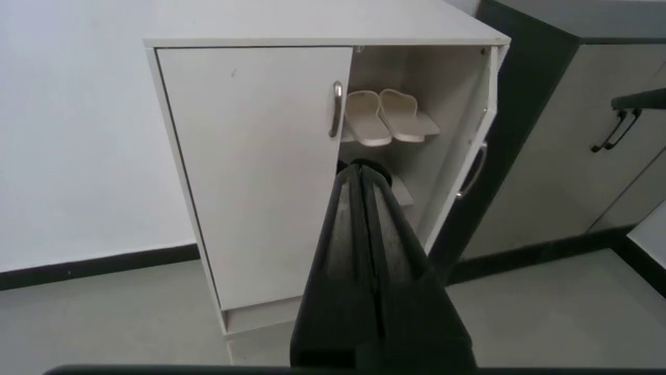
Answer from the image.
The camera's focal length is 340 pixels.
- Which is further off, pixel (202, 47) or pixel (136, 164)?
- Pixel (136, 164).
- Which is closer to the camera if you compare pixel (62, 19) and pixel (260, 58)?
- Going with pixel (260, 58).
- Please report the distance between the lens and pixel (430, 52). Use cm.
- It's 65 cm away.
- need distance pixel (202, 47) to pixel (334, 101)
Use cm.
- Roughly 17 cm.
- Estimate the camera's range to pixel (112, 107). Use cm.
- 64 cm.
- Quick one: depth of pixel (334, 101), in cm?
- 46 cm.
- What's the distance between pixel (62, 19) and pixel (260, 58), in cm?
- Best guess: 39 cm.
